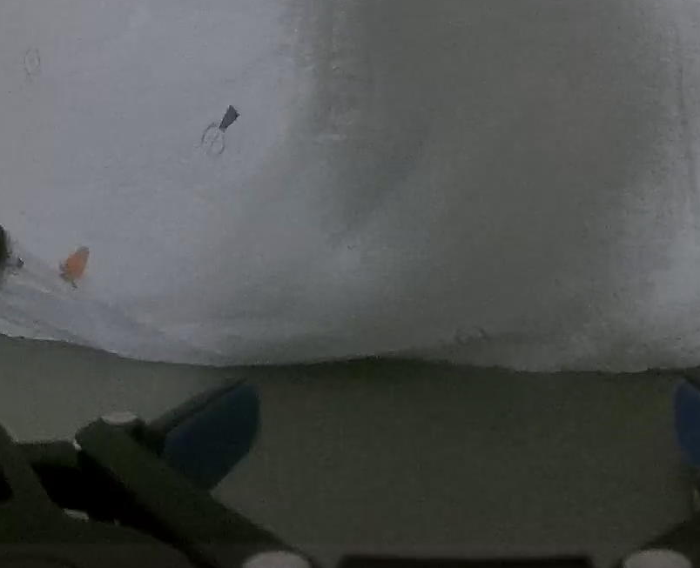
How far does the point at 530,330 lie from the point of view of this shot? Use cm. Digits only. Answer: 63
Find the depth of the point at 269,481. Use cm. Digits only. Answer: 58
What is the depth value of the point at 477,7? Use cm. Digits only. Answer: 49
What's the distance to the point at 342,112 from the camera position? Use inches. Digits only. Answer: 22
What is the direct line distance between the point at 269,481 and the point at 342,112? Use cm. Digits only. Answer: 34
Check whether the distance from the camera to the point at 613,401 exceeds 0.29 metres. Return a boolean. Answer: true
